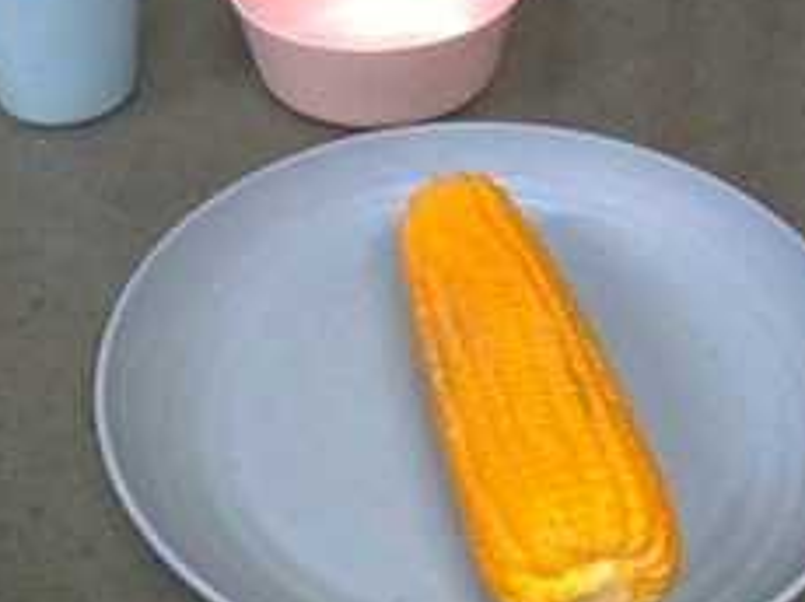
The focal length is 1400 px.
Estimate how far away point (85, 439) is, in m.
0.405
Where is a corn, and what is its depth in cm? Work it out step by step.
Location: (561, 491)
Opposite edges: (438, 435), (614, 376)
Apparent span = √((614 − 438)² + (435 − 376)²) = 186 px
Actual span ≈ 4.8 cm
Distance = focal length × actual span ÷ apparent span = 1400 × 4.8 ÷ 186 = 36.1 cm
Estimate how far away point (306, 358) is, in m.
0.424
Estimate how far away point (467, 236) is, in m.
0.417
